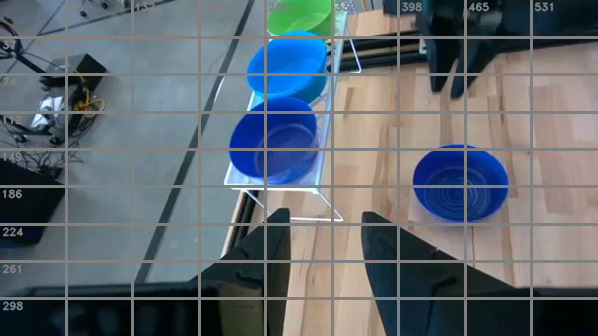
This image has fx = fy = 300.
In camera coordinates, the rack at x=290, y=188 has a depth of 0.374 m.
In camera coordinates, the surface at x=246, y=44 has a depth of 2.331 m.
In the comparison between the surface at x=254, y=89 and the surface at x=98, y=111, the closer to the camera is the surface at x=254, y=89.
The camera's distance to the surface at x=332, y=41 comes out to 0.498 m.
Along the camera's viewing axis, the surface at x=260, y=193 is 0.577 m out.
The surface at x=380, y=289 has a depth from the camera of 0.087 m.
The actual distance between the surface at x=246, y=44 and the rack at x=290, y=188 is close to 2.236 m.
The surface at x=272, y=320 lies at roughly 0.073 m from the camera.
